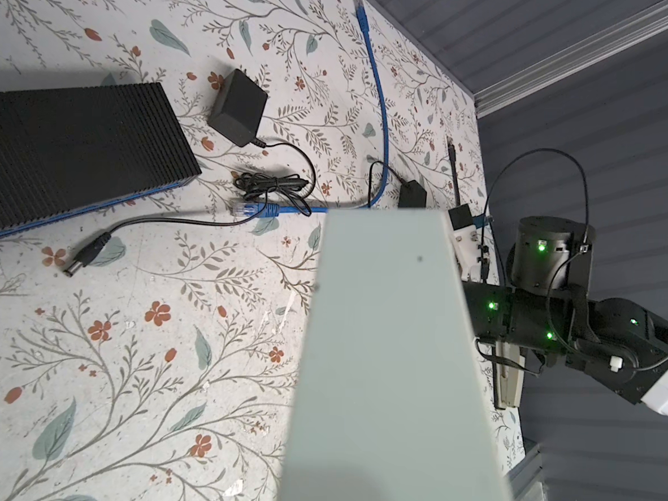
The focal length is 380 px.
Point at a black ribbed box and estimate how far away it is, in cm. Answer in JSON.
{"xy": [6, 163], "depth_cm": 20.4}
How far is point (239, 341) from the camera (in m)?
0.319
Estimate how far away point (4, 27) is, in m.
0.233
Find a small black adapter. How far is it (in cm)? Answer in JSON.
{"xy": [240, 102], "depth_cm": 33.0}
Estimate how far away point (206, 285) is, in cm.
30.5
